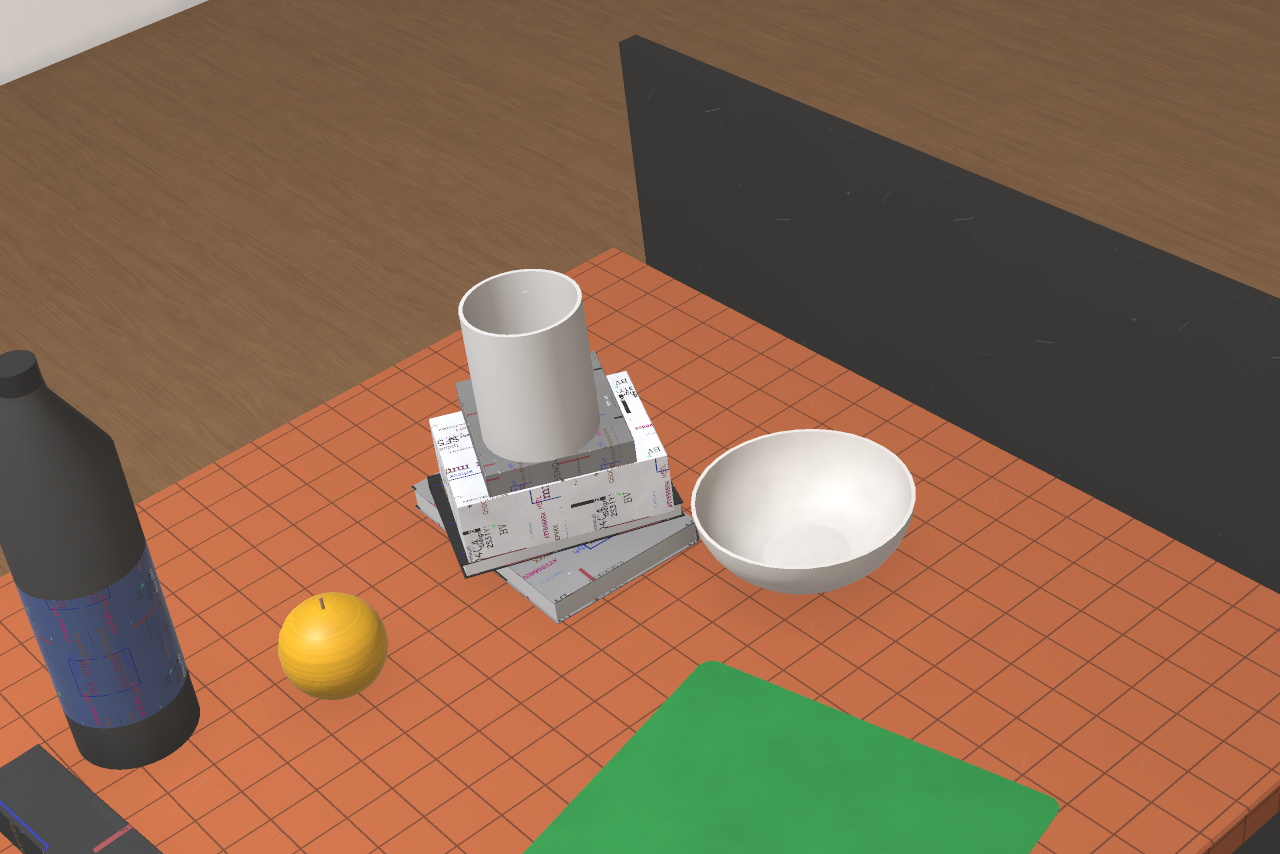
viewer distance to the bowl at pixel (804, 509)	5.1 feet
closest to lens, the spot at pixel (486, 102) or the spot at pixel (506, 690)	the spot at pixel (506, 690)
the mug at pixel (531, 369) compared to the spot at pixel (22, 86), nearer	the mug at pixel (531, 369)
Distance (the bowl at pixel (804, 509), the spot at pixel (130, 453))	6.2 feet
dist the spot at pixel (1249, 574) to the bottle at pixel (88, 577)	2.7 feet
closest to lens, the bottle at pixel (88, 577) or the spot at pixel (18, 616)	the bottle at pixel (88, 577)
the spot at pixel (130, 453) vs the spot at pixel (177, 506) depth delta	5.1 feet
